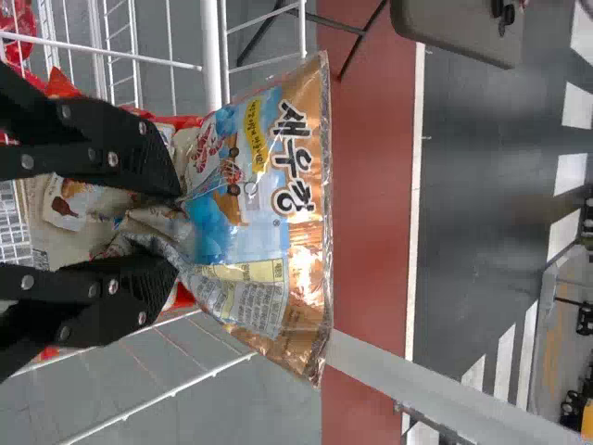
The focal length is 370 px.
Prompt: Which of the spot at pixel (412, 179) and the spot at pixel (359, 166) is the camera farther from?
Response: The spot at pixel (412, 179).

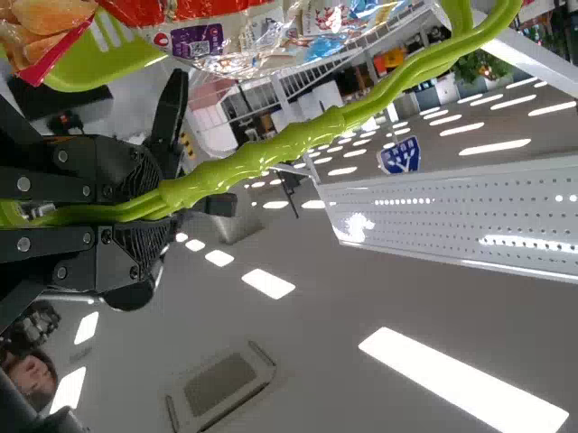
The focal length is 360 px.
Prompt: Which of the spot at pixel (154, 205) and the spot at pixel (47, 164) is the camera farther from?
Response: The spot at pixel (154, 205).

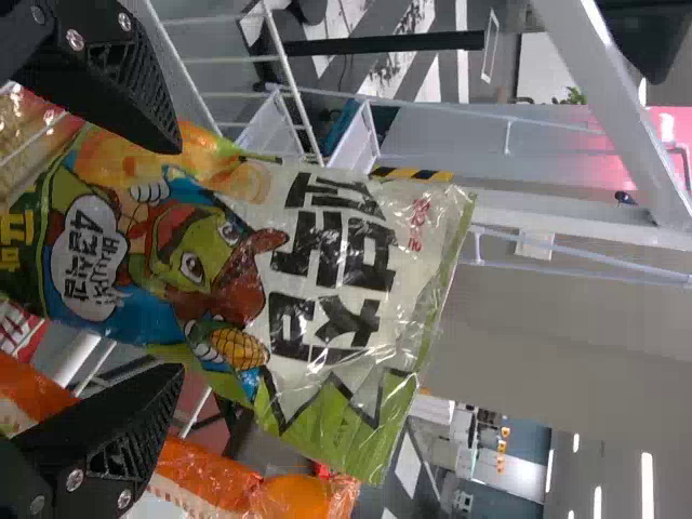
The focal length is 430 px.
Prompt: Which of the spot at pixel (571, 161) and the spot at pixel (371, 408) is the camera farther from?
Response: The spot at pixel (571, 161).

